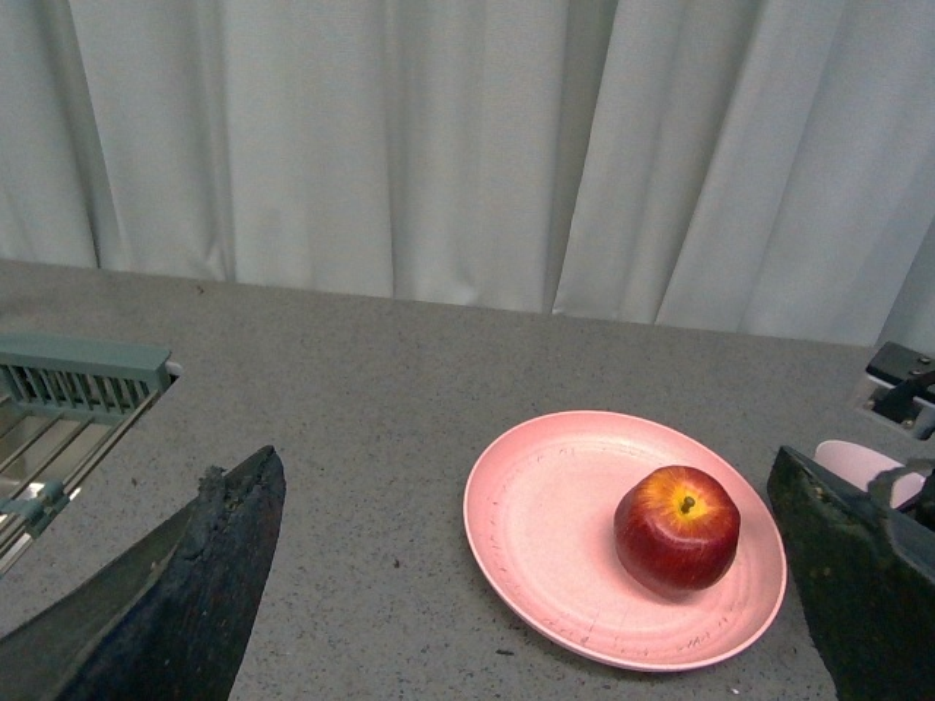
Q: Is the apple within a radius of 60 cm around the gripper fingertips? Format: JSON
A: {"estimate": true}
